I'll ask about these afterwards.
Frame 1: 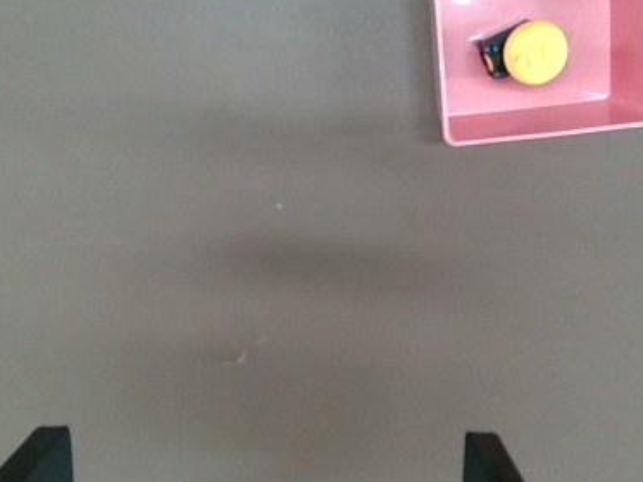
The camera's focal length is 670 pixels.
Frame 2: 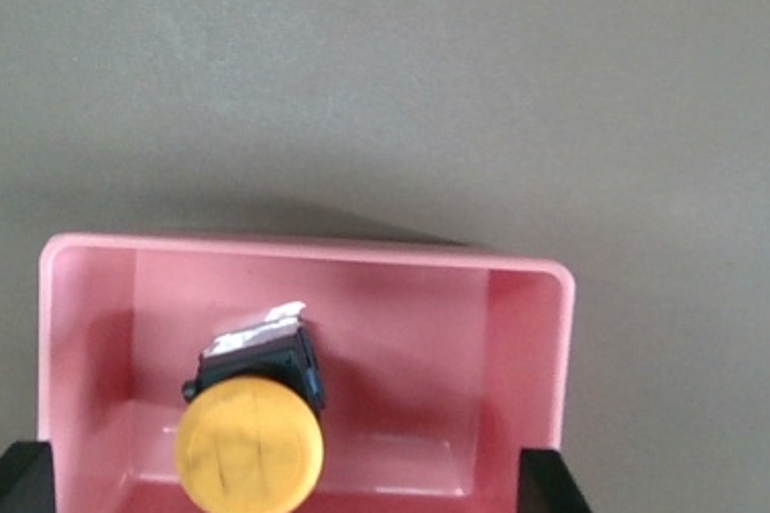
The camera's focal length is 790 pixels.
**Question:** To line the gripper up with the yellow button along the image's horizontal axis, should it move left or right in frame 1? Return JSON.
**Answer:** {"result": "right"}

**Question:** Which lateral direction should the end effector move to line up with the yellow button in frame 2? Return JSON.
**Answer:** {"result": "left"}

